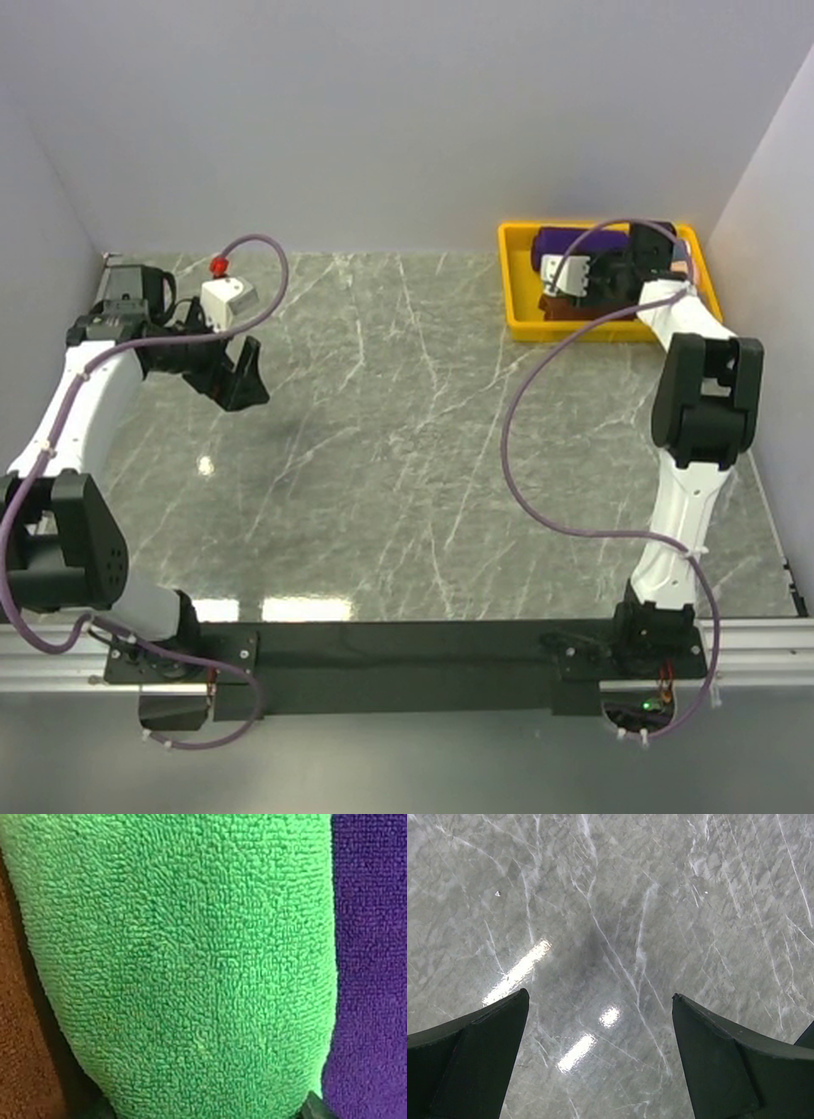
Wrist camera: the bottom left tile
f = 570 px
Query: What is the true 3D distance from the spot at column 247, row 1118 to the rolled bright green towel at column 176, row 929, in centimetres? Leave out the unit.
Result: 4.1
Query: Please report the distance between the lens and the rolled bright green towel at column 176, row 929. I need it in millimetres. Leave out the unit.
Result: 101
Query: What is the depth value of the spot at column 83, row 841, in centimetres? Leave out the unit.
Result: 9.7
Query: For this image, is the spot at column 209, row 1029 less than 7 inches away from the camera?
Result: yes
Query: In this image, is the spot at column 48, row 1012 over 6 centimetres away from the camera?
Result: yes
